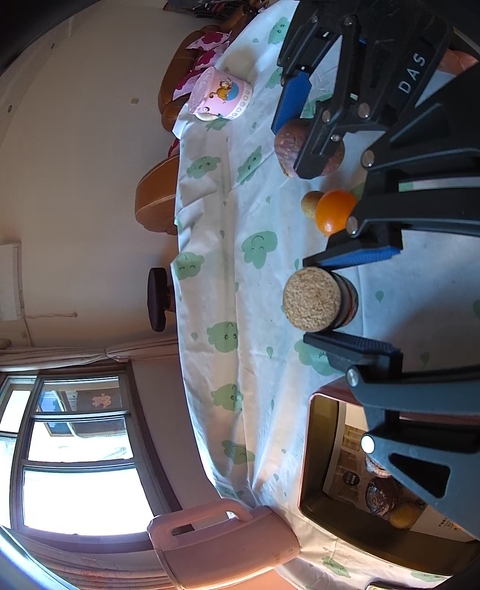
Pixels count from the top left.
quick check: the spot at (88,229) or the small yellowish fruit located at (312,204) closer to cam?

small yellowish fruit located at (312,204)

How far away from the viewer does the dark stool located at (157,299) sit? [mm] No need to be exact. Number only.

1831

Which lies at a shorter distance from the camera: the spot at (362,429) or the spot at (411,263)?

spot at (411,263)

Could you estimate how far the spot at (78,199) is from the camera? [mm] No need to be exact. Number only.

1621

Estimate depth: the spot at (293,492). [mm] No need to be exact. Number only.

214

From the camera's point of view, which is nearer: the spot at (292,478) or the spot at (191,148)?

spot at (292,478)

